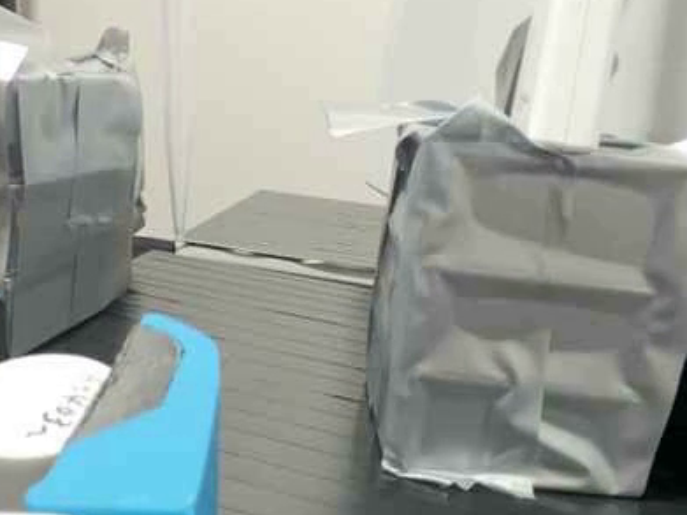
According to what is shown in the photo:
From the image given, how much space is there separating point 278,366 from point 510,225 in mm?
133

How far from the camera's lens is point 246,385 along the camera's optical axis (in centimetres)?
30.8

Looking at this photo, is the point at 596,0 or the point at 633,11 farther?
the point at 633,11

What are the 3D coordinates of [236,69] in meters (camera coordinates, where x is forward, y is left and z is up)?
(1.029, 0.145, 0.254)

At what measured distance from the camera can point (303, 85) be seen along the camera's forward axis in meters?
1.014

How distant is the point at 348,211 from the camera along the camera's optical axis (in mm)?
675

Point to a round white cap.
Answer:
(20, 406)

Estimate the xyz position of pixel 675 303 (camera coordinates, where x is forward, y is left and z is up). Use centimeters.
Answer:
(24.4, -10.1, -1.4)

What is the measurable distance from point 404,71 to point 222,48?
59.9 centimetres

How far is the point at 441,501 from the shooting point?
9.59 inches

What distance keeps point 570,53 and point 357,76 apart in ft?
2.587

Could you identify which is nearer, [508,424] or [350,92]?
[508,424]

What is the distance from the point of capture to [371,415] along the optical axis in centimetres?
29.4

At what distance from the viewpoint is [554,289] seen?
0.798 feet

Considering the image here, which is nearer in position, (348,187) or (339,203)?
(339,203)

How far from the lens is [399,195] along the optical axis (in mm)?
259

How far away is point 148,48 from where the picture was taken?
1.051 meters

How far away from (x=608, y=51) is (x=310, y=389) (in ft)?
0.544
